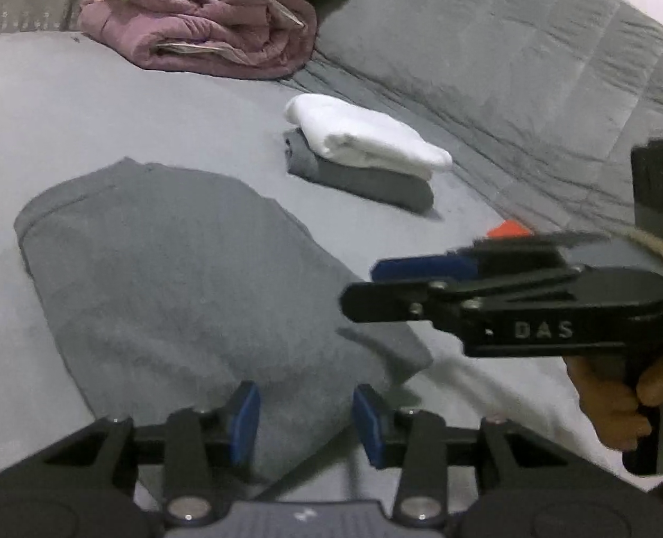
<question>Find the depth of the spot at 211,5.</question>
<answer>It's about 28.7 inches away.</answer>
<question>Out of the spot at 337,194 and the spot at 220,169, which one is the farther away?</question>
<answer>The spot at 337,194, it's more distant.</answer>
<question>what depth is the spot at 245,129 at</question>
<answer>I'd say 21.0 inches.</answer>
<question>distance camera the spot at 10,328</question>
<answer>Close to 5.6 inches.</answer>
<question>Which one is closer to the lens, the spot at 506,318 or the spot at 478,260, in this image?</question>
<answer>The nearer one is the spot at 506,318.</answer>
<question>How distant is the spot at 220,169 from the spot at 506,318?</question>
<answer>About 13.1 inches.</answer>
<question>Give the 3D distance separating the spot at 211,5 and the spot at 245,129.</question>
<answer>Somewhere around 18.8 inches.</answer>
